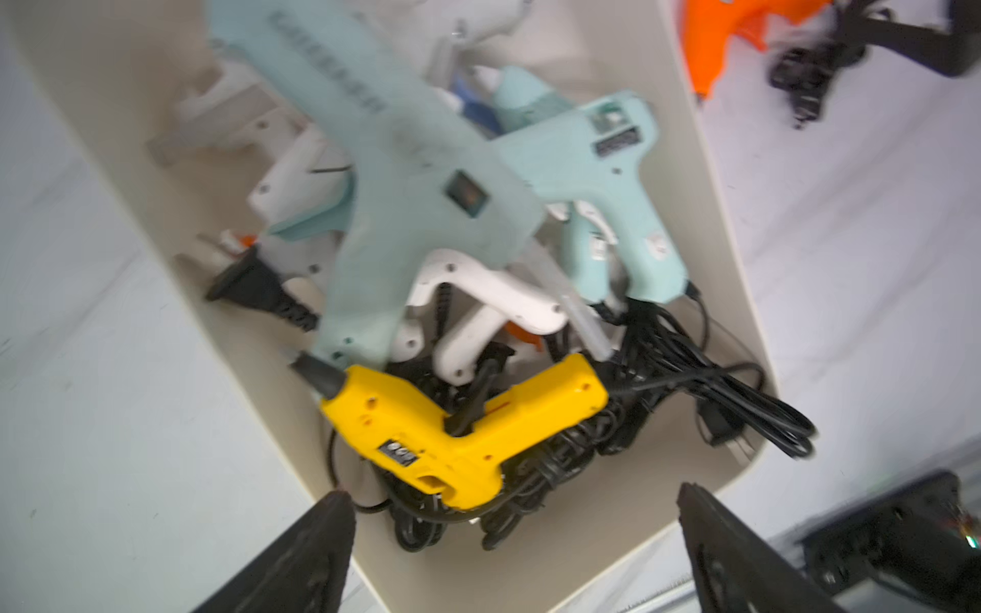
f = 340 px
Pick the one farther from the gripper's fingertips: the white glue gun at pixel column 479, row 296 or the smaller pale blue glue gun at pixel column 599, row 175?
smaller pale blue glue gun
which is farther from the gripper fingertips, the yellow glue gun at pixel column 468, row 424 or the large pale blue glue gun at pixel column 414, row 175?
large pale blue glue gun
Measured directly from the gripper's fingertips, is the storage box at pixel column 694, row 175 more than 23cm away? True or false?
False
